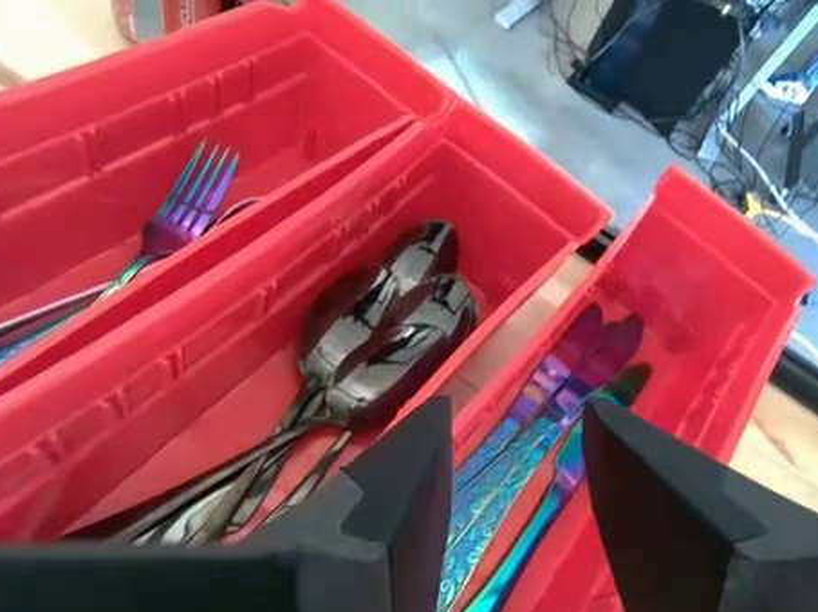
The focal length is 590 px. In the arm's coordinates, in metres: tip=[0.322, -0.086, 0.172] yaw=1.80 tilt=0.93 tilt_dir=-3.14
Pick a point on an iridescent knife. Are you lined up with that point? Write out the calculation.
Iridescent knife: pixel (499, 587)
Where the gripper would land, going straight down: (369, 567)
Gap right in the image ≈ 0.063 m
Gap up in the image ≈ -0.007 m
Image right, in the arm's axes = (cos(yaw), sin(yaw)) = (cos(1.80), sin(1.80)) = (-0.227, 0.974)
Image up, in the arm's axes = (-sin(yaw), cos(yaw)) = (-0.974, -0.227)
Move = gap right × image right + gap up × image up = 0.063 × (-0.227, 0.974) + (-0.007) × (-0.974, -0.227) = (-0.007, 0.063) m
New position = tip + move = (0.322, -0.086) + (-0.007, 0.063) = (0.315, -0.023) m
Distance to move = √((-0.007)² + 0.063²) = 0.063 m
Lined up (within 0.02 m)? 0.063 ≥ 0.02, so no
